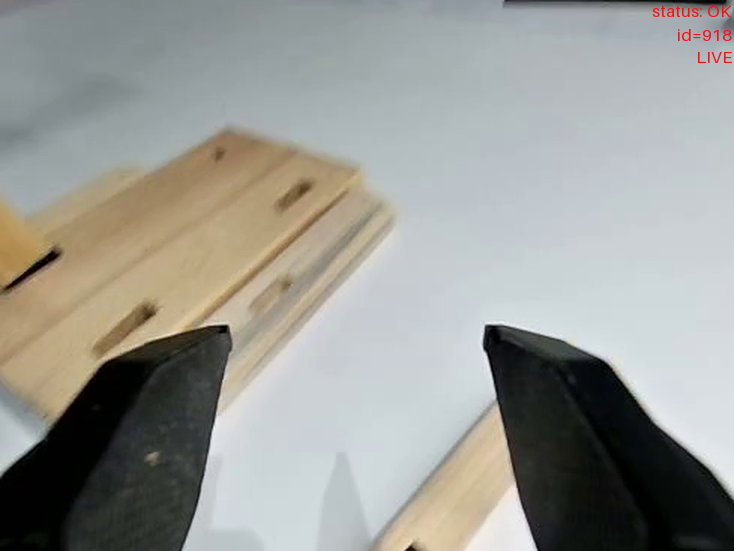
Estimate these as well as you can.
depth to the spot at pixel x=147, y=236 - 27.6 centimeters
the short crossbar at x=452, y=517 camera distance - 16.1 centimeters
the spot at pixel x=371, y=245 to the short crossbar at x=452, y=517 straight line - 16.9 centimeters
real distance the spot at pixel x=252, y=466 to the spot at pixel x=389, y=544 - 6.9 centimeters
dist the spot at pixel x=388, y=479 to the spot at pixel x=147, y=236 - 19.8 centimeters
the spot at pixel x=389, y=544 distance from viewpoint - 15.9 centimeters
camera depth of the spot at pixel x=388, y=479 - 18.5 centimeters
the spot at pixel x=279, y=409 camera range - 21.4 centimeters
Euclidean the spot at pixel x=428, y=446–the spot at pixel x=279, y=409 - 7.2 centimeters
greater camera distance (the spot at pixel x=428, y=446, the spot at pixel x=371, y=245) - the spot at pixel x=371, y=245
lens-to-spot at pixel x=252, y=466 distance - 19.3 centimeters
